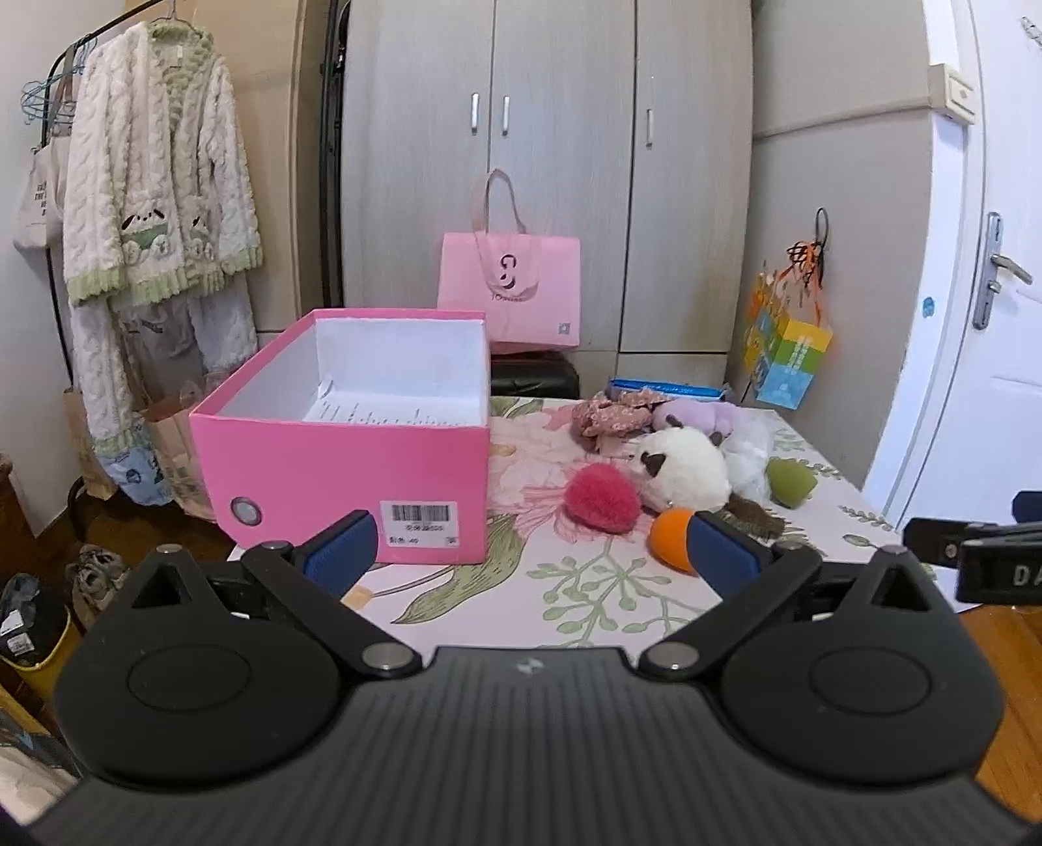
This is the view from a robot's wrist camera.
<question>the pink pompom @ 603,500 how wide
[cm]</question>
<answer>It measures about 6 centimeters.</answer>
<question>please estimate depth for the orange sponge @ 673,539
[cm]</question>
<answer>Approximately 32 centimeters.</answer>
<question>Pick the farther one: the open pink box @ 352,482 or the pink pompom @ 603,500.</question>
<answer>That would be the pink pompom.</answer>
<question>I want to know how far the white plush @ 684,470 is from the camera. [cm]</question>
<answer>That's 36 centimeters.</answer>
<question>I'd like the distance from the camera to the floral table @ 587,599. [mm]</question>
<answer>299 millimeters or so.</answer>
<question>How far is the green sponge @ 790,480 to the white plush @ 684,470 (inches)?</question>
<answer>Somewhere around 5 inches.</answer>
